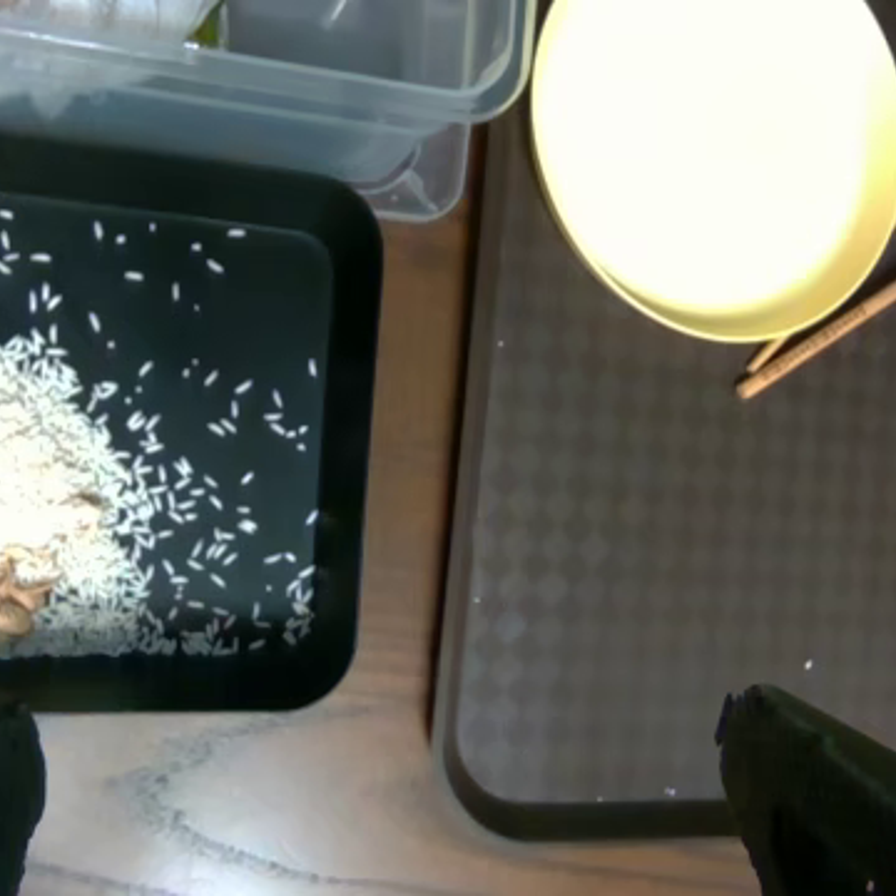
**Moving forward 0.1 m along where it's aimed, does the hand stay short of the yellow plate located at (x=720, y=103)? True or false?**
True

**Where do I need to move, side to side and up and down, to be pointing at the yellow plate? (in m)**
Right: 0.156 m, up: 0.053 m

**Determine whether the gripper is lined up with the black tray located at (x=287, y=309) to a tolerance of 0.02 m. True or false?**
False

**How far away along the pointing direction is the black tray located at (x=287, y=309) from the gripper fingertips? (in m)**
Roughly 0.237 m

